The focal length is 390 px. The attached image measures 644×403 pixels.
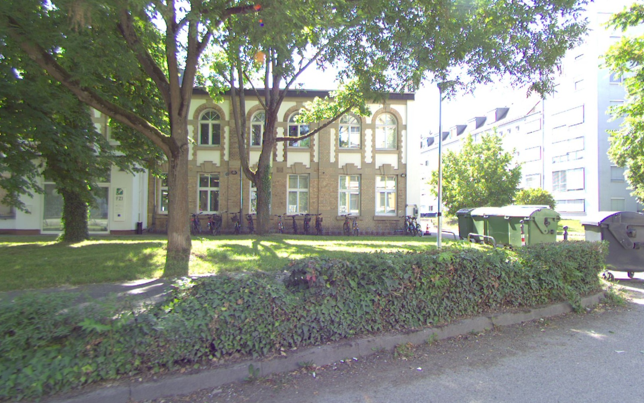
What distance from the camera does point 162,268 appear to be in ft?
24.2

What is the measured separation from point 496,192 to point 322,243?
90.1 ft

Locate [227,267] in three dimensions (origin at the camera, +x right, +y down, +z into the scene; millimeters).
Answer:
(-1838, 1224, 7623)

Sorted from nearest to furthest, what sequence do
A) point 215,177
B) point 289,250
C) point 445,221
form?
point 289,250 < point 215,177 < point 445,221

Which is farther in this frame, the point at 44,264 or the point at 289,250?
the point at 289,250

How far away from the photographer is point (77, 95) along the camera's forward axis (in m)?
7.33

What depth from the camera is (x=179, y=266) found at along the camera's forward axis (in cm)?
755

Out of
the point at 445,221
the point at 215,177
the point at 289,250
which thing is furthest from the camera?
the point at 445,221

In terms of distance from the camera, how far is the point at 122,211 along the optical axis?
19.3 metres

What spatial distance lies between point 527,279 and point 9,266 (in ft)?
29.9

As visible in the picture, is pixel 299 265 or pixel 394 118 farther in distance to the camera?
pixel 394 118

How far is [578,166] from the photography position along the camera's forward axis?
4058cm

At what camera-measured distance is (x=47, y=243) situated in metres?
12.0

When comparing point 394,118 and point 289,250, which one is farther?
point 394,118

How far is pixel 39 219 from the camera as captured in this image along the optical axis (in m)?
19.2

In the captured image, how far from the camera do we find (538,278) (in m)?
5.54

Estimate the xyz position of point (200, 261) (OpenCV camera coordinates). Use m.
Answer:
(-2.51, 1.20, 8.09)

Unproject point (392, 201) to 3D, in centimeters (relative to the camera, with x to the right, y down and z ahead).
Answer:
(404, -3, 2279)

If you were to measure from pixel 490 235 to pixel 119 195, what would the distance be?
55.2 ft

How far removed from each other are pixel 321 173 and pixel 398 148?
4.61 m

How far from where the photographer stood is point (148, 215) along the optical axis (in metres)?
21.4

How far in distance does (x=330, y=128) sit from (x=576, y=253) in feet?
55.9

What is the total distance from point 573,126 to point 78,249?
46006mm
